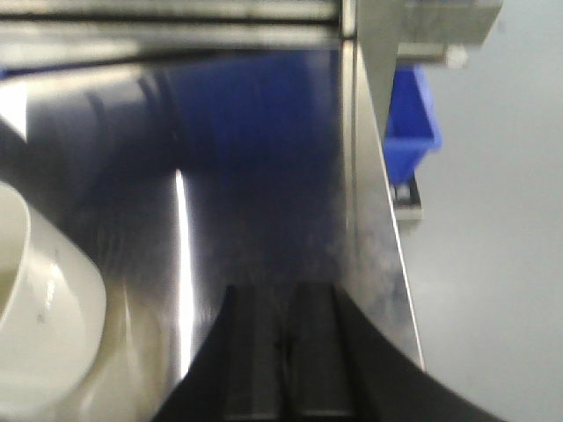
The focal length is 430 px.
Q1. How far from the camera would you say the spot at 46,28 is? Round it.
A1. Its depth is about 49cm.

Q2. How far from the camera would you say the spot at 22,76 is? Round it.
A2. Its depth is about 52cm.

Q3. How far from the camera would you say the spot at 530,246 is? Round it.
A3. Its depth is about 111cm.

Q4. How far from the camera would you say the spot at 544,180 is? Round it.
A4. Its depth is about 121cm.

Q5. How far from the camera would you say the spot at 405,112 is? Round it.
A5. Its depth is about 106cm.

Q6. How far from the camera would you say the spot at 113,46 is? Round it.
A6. Its depth is about 49cm.

